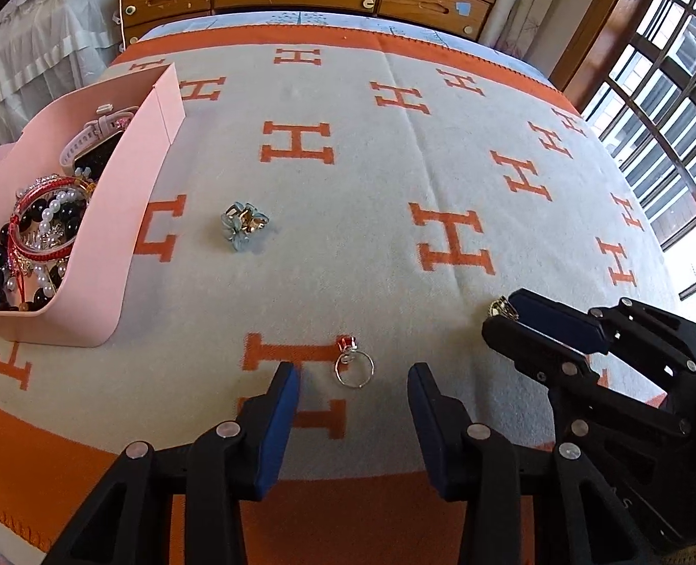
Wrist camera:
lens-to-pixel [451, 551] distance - 9.7 cm
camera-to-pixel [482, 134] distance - 22.8 cm
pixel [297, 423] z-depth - 11.8 cm
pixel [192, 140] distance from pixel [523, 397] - 25.3 cm
